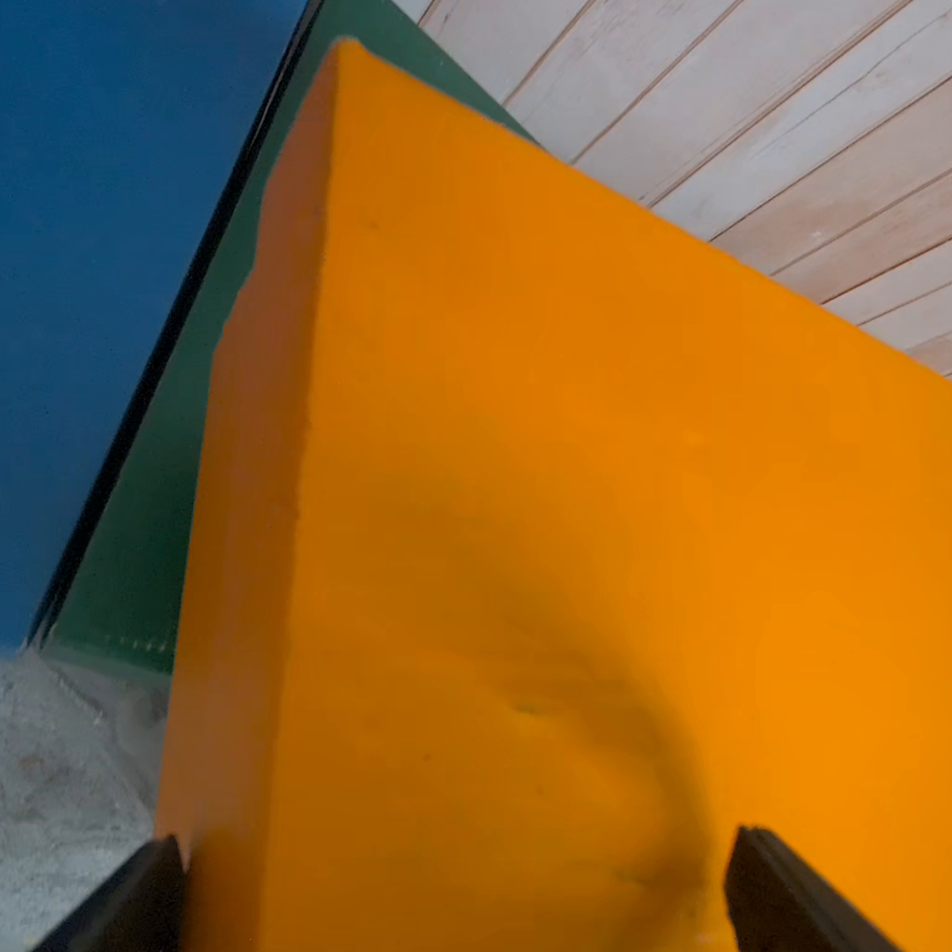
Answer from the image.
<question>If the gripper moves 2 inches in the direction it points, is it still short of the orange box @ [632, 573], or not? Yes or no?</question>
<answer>No.</answer>
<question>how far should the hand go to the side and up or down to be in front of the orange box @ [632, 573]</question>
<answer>1.1 inches to the right and 1.3 inches up, roughly.</answer>
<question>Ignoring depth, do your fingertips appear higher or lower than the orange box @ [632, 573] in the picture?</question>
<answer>The fingertips are lower in the picture.</answer>
